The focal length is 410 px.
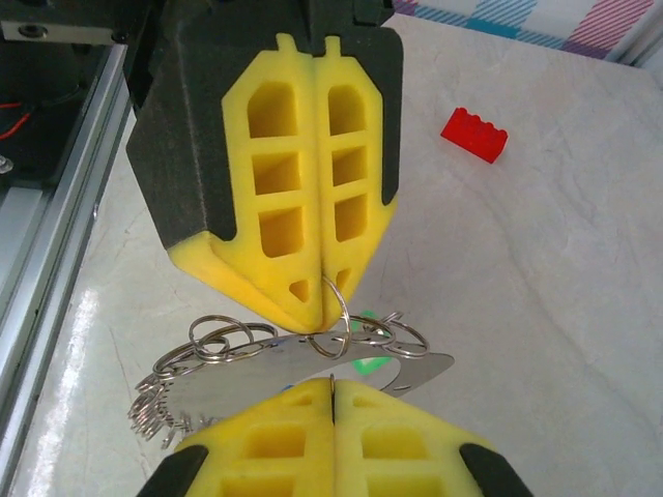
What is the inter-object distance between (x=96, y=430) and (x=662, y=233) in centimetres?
55.3

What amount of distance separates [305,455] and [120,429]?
0.223 m

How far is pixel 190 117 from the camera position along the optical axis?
0.225 feet

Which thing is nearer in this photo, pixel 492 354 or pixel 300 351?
pixel 300 351

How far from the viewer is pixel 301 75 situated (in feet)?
0.262

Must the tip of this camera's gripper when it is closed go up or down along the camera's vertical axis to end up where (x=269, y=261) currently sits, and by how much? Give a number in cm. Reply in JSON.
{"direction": "up", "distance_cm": 3.3}

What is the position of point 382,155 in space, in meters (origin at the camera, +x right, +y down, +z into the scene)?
(0.013, -0.023, 0.098)

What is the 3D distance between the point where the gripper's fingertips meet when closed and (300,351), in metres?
0.021

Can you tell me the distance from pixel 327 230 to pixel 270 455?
47mm

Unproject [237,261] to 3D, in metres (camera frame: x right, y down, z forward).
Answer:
(-0.017, 0.002, 0.079)

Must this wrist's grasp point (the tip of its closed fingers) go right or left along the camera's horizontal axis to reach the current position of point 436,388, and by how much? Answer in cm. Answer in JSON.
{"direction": "right", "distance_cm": 7.8}

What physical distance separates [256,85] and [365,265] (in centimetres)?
5.0

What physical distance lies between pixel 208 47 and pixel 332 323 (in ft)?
0.212

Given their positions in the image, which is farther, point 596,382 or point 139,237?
point 596,382

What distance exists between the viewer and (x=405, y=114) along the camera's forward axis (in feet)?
1.451

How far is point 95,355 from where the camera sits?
9.95 inches

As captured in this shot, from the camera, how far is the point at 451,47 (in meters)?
0.534

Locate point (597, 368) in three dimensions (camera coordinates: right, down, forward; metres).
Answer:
(0.224, 0.098, 0.333)

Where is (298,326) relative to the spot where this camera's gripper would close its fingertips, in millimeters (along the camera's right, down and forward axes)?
(-8, -17, 2)

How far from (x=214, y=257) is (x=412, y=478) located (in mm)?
50

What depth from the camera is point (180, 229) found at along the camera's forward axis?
0.085 m

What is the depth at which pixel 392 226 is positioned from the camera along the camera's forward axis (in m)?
0.359

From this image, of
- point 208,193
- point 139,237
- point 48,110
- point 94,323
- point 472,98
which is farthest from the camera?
point 472,98

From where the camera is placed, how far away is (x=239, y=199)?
0.077 metres

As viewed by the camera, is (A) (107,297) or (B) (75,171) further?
(B) (75,171)

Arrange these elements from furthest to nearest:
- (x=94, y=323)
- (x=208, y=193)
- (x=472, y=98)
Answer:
(x=472, y=98), (x=94, y=323), (x=208, y=193)

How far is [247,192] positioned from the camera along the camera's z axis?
7.7 centimetres
